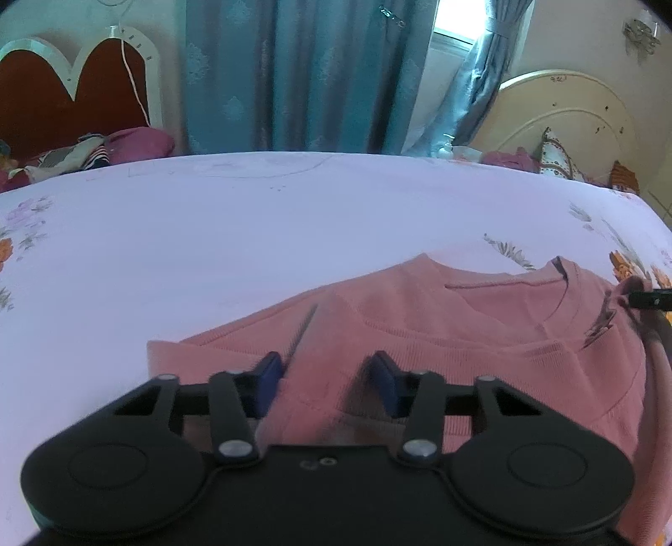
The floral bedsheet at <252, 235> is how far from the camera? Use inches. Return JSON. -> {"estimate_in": 9.2}
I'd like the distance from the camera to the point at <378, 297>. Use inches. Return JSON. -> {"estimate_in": 7.4}
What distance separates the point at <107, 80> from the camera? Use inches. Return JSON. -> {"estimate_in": 29.2}
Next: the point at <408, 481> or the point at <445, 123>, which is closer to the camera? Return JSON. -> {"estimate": "point at <408, 481>"}
